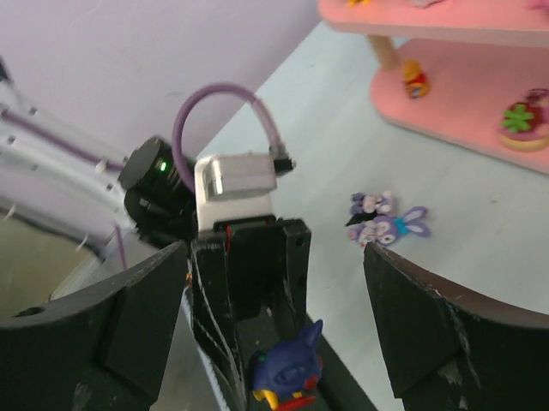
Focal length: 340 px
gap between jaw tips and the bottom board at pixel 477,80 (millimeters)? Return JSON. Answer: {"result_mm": 406}
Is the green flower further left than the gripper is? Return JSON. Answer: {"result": false}
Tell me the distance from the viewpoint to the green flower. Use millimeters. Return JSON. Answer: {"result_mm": 312}
